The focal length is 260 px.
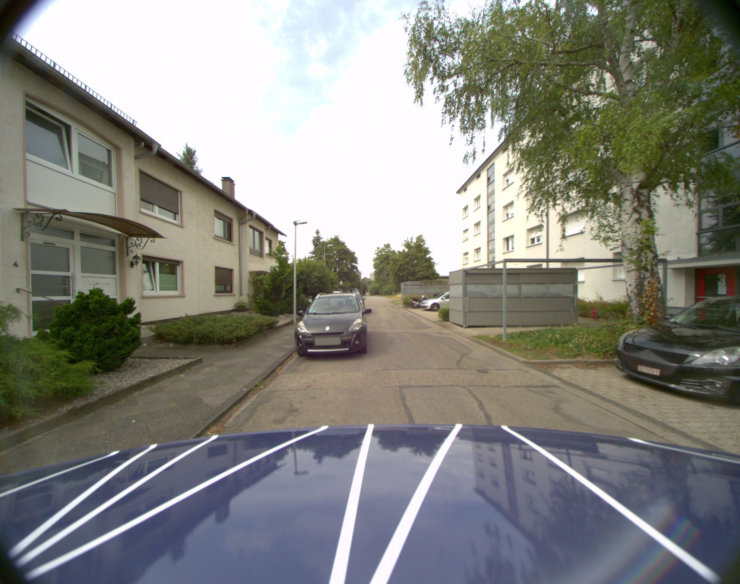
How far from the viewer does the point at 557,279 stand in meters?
9.98

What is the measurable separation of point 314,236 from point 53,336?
46.4 metres

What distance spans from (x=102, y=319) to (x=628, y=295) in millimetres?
10671

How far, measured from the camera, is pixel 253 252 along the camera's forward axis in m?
16.1

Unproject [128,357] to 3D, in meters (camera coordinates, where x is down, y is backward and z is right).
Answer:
(1.00, -4.17, -3.89)

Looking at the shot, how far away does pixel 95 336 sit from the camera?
3.85 meters

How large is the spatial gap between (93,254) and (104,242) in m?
0.47

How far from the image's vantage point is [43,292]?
214 inches

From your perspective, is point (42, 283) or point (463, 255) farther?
point (463, 255)

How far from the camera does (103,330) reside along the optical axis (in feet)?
12.9

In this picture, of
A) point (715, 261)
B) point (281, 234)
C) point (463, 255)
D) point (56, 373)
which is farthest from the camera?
point (463, 255)

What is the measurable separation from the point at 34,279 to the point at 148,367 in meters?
3.17

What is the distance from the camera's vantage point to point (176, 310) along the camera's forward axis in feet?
32.7

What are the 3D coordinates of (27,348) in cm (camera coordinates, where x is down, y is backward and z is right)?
(71, -343, -454)

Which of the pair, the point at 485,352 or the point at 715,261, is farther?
the point at 715,261

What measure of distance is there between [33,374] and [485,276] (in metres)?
10.8

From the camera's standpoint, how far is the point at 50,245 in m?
5.58

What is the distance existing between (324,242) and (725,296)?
4408cm

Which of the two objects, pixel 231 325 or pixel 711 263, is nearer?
pixel 231 325

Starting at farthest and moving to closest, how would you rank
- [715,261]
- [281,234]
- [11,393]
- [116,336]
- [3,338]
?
1. [281,234]
2. [715,261]
3. [116,336]
4. [3,338]
5. [11,393]

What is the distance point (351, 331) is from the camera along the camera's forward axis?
577 centimetres

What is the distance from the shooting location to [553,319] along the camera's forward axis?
1002cm

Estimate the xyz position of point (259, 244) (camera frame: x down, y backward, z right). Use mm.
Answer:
(-3358, -17239, -7422)
